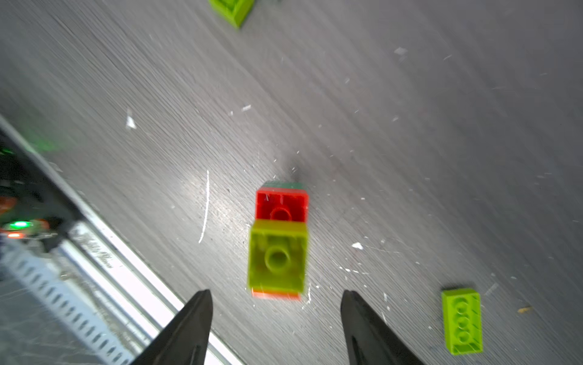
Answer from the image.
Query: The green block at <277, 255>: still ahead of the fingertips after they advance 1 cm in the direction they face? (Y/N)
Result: Y
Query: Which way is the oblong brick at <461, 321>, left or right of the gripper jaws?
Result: right
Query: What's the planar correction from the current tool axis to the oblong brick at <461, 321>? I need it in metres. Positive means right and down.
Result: (0.193, 0.133)
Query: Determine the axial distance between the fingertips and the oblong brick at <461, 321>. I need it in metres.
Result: 0.074
